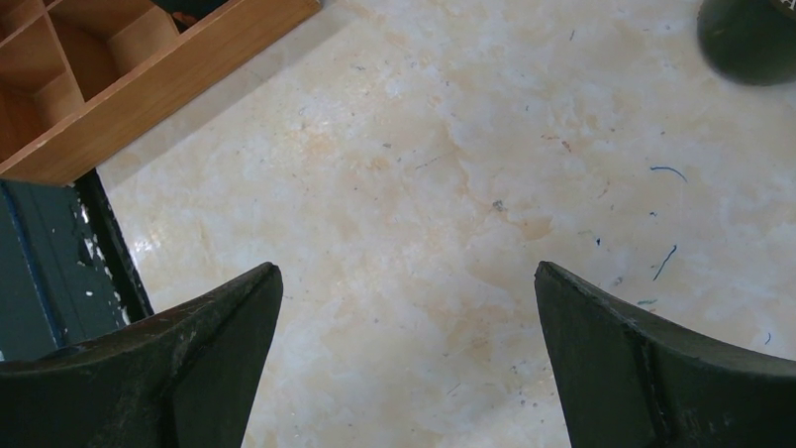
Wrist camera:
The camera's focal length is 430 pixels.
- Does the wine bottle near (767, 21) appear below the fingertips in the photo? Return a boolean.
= False
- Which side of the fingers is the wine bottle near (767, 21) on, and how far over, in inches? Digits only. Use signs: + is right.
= 6.5
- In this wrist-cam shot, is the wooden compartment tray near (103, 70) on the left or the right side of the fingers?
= left
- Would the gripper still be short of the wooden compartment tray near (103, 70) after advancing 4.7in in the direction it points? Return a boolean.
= True
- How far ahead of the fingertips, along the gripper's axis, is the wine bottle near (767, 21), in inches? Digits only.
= 4.5
